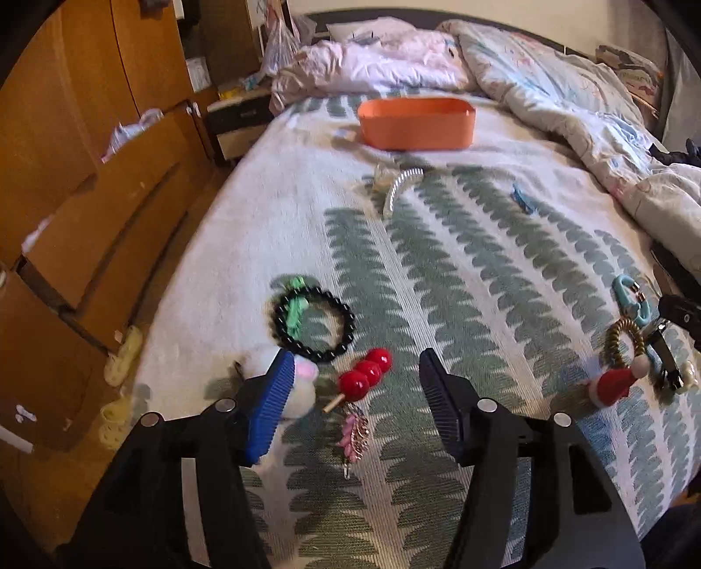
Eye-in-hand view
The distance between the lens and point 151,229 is 78.7cm.
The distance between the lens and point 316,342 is 20.3cm.
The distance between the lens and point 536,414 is 14.4cm.
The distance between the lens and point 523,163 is 36.2cm.
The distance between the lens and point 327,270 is 24.8cm.
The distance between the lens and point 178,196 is 94.6cm.
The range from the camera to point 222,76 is 119.7cm.
